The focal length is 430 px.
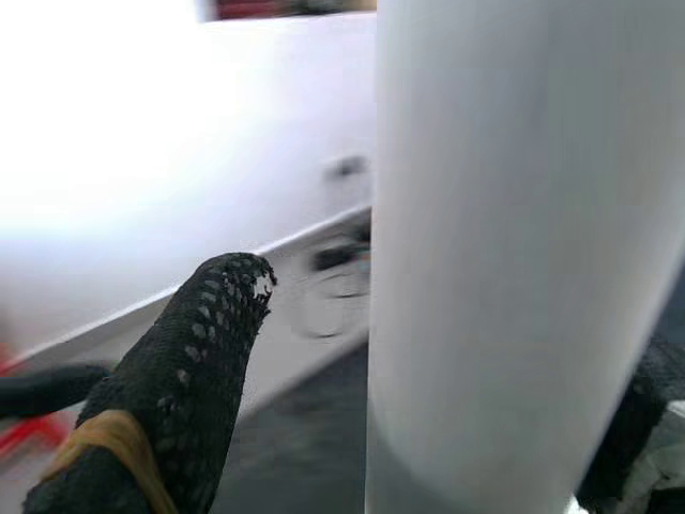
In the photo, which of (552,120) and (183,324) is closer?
(552,120)

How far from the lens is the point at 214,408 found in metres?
0.065

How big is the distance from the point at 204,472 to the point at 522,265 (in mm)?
53

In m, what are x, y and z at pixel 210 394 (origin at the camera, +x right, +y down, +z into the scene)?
(-0.019, 0.021, 0.064)

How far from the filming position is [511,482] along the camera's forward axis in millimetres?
62

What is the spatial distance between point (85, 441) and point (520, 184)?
65mm

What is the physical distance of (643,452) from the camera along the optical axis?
0.203 ft

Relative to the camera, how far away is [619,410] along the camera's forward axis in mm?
62

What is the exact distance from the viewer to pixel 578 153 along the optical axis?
0.155ft

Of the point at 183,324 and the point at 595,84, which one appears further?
the point at 183,324

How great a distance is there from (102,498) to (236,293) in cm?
3.6

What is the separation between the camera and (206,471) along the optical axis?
2.50 inches

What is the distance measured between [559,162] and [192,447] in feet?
0.197

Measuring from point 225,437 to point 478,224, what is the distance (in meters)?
0.051

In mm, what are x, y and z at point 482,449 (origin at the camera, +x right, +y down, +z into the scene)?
(20, 27, 60)

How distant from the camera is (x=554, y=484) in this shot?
0.065 m

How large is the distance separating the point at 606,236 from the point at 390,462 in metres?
0.048

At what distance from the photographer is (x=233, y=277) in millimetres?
83

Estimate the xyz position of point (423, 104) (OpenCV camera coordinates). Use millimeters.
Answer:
(10, -18, 52)

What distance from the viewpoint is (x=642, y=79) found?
4.5 centimetres
